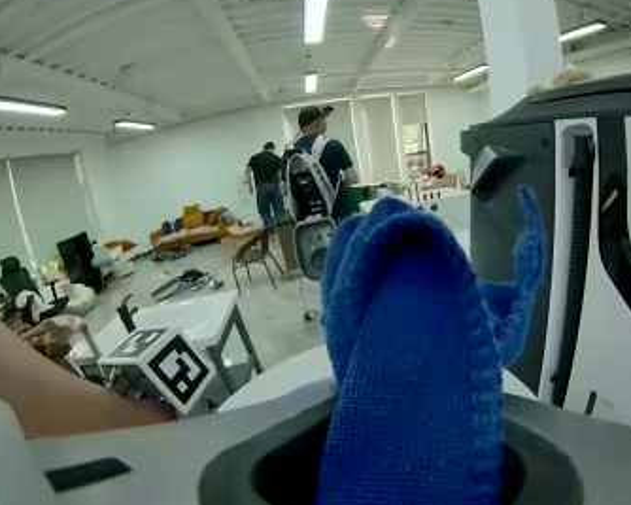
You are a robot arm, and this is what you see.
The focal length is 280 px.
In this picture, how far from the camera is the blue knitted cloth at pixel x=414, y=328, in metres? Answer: Roughly 0.08 m
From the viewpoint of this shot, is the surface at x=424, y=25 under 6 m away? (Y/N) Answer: Y
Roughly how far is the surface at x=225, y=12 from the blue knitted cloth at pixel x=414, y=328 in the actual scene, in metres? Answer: Roughly 3.24 m
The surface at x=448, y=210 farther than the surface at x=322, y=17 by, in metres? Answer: Roughly 1.16 m
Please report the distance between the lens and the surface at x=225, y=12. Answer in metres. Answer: Roughly 2.24 m
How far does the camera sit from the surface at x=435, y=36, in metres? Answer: Roughly 3.08 m
